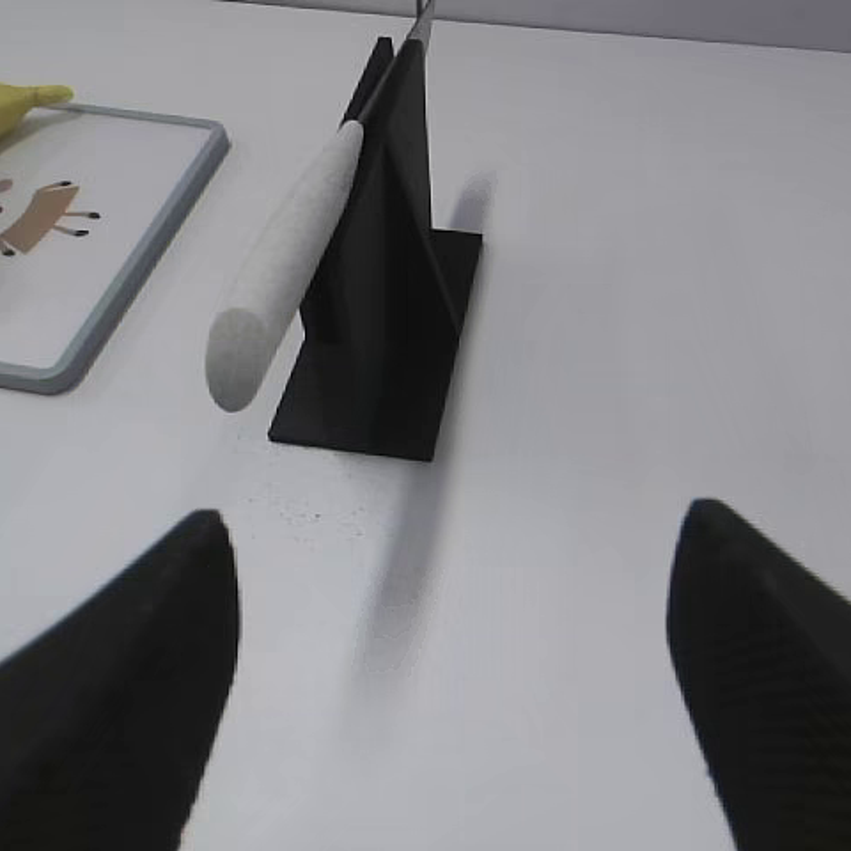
The approach-axis offset between the TCP and the stand near [374, 302] is 26.0 centimetres.
To line up with the stand near [374, 302], the gripper must shift left.
